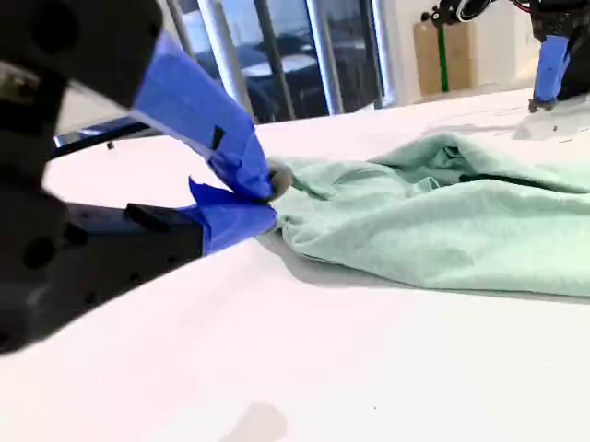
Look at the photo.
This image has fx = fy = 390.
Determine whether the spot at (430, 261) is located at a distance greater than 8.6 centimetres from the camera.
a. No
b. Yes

b

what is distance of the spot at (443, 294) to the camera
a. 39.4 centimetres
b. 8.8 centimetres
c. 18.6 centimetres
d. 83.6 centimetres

c

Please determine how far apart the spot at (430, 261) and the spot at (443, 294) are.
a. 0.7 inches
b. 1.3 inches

a

